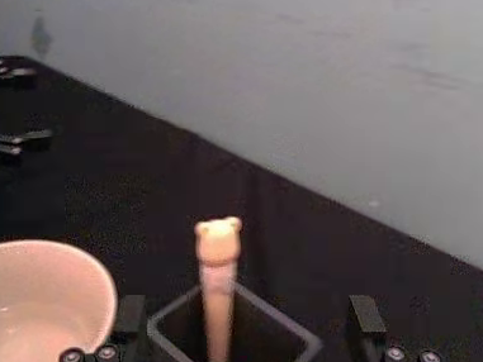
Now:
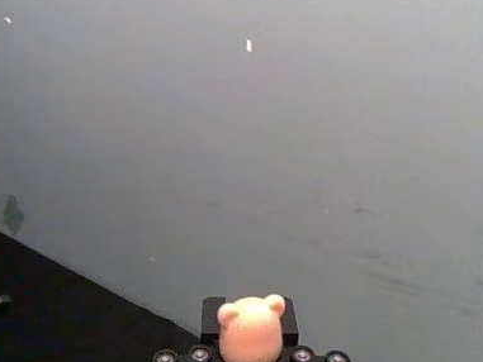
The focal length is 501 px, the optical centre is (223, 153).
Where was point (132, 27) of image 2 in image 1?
out of view
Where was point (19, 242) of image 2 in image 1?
[47, 66]
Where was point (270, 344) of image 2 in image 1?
moved
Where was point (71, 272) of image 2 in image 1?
[98, 91]
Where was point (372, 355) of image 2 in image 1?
[394, 153]
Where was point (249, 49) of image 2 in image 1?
out of view
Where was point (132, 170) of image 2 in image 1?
out of view
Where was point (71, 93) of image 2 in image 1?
out of view
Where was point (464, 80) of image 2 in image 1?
out of view
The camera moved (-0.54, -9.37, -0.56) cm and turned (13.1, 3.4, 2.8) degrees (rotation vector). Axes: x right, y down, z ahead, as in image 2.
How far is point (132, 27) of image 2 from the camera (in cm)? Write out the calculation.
Match in image 1: out of view, so can't triangulate
Depth ~ 58.3 cm
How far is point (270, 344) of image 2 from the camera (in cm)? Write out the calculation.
Match in image 1: it moved, so can't triangulate
Depth ~ 13.2 cm
